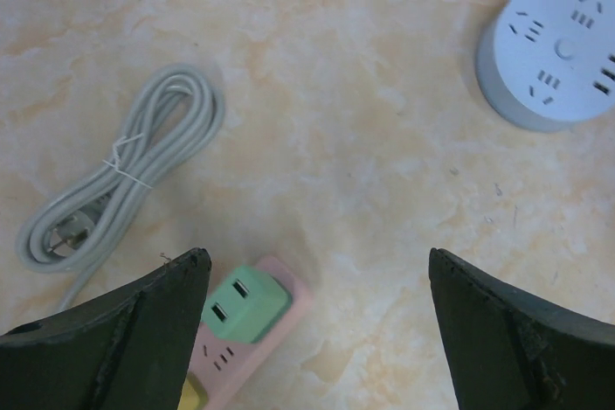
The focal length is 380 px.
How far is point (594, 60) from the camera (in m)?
0.27
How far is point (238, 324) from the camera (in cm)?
21.0
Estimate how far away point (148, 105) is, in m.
0.26
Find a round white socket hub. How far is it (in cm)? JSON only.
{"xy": [557, 54], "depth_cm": 27.3}
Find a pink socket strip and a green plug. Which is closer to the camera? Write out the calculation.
Pink socket strip: pixel (225, 360), depth ≈ 25.1 cm
Green plug: pixel (248, 302), depth ≈ 21.0 cm
Depths: 21.0 < 25.1
Answer: green plug
